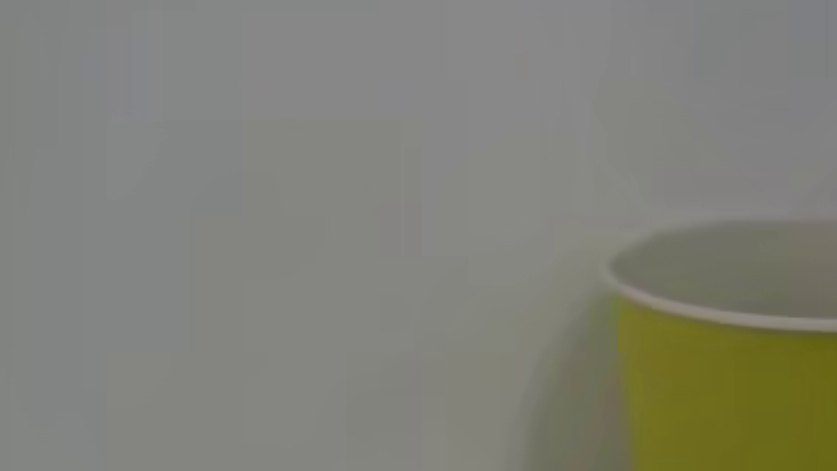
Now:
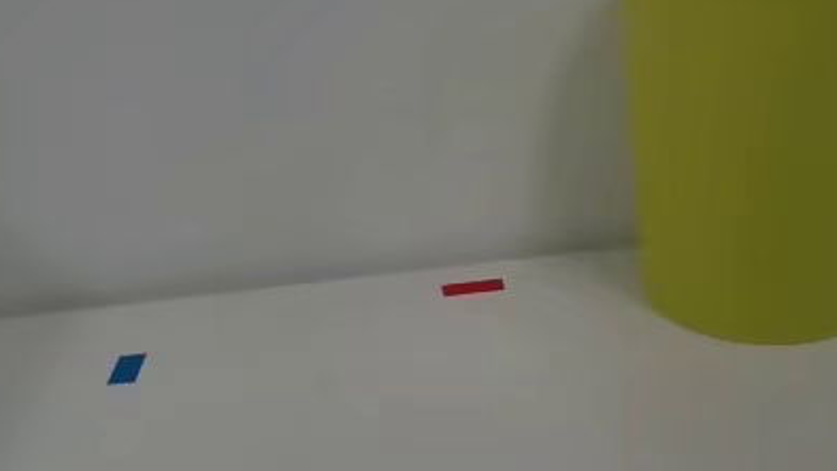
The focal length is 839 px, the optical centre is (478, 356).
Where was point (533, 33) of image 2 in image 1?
[506, 357]
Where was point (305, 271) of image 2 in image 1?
out of view
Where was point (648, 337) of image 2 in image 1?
out of view
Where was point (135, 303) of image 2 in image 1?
out of view
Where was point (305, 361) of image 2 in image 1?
out of view
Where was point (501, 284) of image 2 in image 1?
out of view
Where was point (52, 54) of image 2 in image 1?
out of view
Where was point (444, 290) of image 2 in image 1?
out of view
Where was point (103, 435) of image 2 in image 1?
out of view
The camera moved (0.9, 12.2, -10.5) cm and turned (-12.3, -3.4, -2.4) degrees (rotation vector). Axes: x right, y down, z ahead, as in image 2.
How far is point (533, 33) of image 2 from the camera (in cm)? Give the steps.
Match in image 1: (506, 357)
Lens distortion: small
Without the rotation = (506, 357) rotated by (12.3, 3.4, 2.4) degrees = (561, 176)
Disparity in y = 176 - 33 = 143 px
Pixels from centre = 176 - 356 = -180 px
Depth = (focal length · move down - pixels from centre · move ahead) / disparity = (839 · 12.2 - (-180) · (-10.5)) / 143 = (10235.8 - 1890) / 143 = 8345.8 / 143 = 58.4 cm
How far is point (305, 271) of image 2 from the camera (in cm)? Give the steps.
Match in image 1: out of view, so can't triangulate
Depth by eye ≈ 65.5 cm
